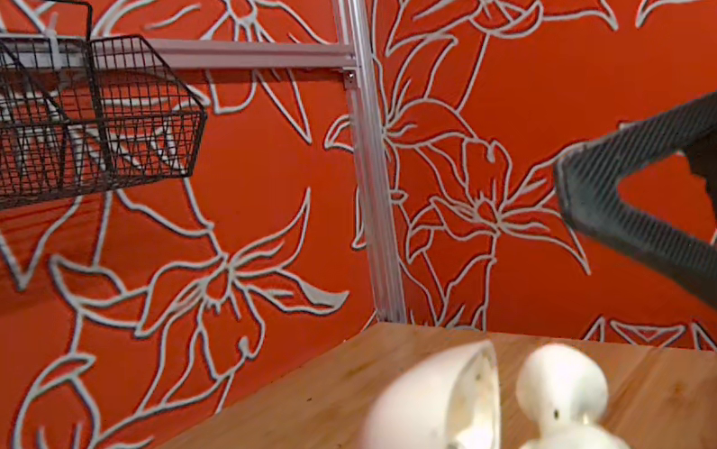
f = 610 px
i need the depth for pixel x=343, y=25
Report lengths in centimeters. ~98.8 centimeters.
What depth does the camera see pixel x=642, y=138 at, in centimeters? ~12.9 centimeters.
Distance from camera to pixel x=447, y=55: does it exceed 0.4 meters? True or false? True.
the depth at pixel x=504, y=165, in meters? ~0.875 meters.
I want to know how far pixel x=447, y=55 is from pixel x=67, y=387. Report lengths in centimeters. ~57.9 centimeters.
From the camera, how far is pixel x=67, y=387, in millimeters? ~745 millimeters.
